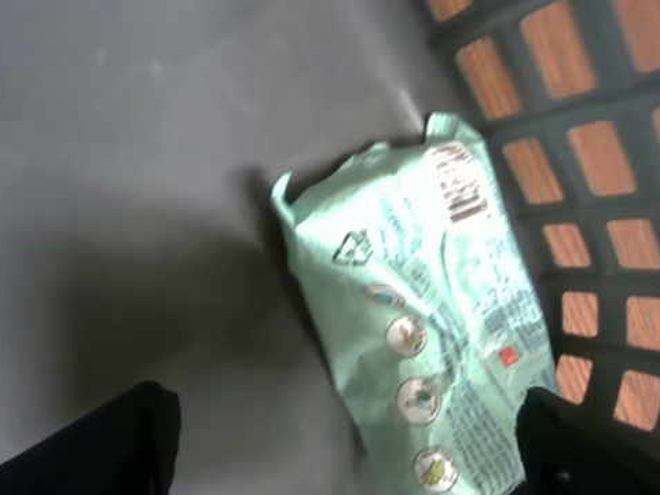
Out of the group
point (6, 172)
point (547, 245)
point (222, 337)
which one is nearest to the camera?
point (6, 172)

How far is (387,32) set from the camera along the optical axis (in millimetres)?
143

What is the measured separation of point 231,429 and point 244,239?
54mm

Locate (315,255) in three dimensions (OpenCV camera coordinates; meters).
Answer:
(-0.004, 0.002, 0.116)

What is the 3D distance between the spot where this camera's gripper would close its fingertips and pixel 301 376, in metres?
0.044

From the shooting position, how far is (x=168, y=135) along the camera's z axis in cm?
11.7

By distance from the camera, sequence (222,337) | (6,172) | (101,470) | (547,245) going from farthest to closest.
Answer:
(547,245)
(222,337)
(6,172)
(101,470)

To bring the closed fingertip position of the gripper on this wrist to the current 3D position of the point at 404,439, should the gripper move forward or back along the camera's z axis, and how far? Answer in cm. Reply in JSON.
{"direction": "forward", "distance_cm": 3.0}

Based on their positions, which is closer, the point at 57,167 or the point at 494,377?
the point at 57,167

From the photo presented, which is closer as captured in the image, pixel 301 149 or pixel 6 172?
pixel 6 172

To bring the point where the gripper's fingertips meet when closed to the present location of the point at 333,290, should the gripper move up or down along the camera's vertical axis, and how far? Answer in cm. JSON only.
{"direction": "up", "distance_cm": 2.2}

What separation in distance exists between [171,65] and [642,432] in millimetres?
180

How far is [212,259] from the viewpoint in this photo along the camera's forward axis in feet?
0.407

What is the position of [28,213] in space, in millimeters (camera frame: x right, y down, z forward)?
(-69, -8, 104)

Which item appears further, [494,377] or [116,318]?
[494,377]

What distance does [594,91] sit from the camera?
0.119 metres

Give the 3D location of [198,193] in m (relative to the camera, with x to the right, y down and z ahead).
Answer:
(-0.035, -0.015, 0.122)

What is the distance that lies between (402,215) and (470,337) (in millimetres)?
45

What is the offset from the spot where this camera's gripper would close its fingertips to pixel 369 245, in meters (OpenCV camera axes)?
(0.009, -0.034, 0.024)

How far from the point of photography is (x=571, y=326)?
16.8cm

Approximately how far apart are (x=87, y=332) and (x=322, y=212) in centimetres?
6.5

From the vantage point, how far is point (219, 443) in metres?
0.127

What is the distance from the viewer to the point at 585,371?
0.161 meters

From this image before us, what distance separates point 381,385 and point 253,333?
1.59 inches

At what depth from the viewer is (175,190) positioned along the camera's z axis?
4.69 inches

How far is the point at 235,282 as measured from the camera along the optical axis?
0.128m

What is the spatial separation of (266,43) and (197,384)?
0.098 meters
